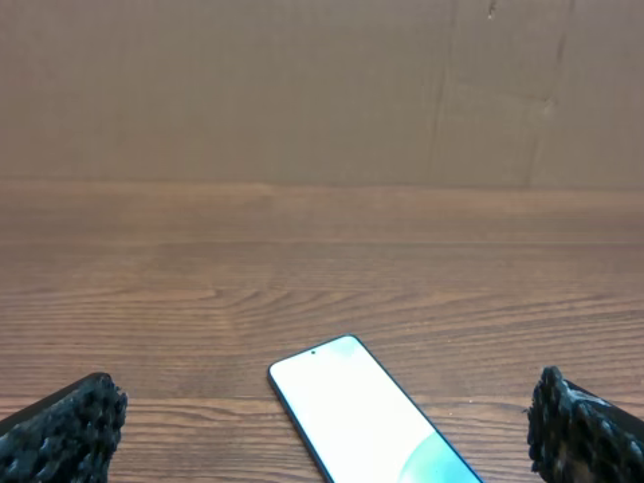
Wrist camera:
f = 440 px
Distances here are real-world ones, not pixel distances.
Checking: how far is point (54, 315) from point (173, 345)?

5 in

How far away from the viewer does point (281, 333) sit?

14 in

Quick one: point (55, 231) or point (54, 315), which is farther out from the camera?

Point (55, 231)

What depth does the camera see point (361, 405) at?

11 in

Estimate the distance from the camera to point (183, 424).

11 in

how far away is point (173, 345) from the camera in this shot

13 in

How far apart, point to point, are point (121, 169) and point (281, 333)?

16 in

